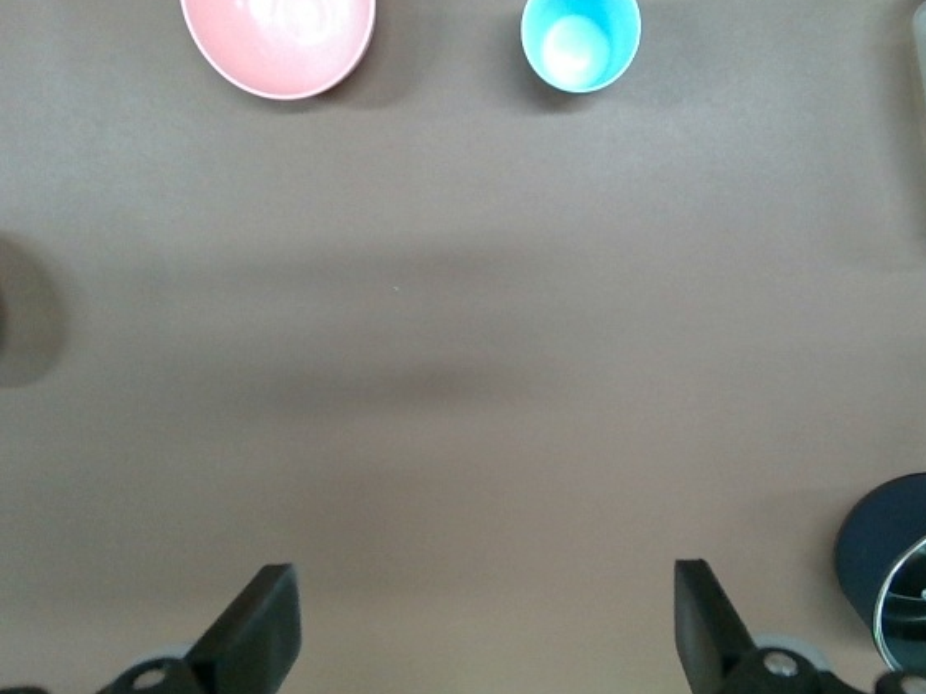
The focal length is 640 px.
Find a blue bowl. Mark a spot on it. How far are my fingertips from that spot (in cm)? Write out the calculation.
Where the fingertips would meet: pixel (489, 569), depth ~ 16.4 cm
Blue bowl: pixel (580, 25), depth ~ 48.2 cm
Ahead = object depth - fingertip depth = 48.2 - 16.4 = 31.8 cm
Right of the fingertips ~ 4.8 cm
Down from the fingertips ~ -29.7 cm
Straight-line distance = sqrt(ahead**2 + right**2 + down**2) = sqrt(31.8**2 + 4.8**2 + (-29.7)**2) = 43.8 cm
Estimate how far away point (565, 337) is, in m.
0.54
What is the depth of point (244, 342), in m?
0.55
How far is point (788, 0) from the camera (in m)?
0.48
